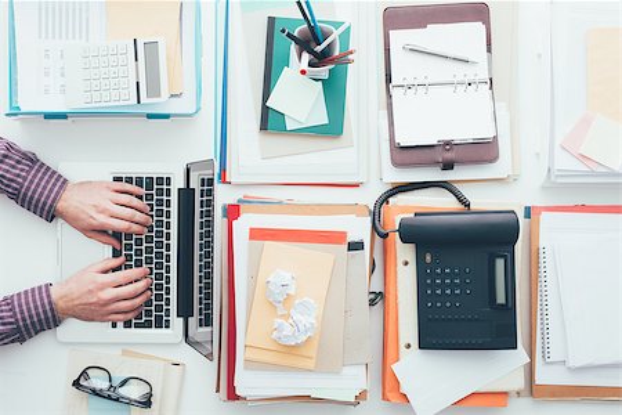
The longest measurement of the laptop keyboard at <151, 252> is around 1 foot.
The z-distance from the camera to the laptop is 7 feet.
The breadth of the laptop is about 1 foot.
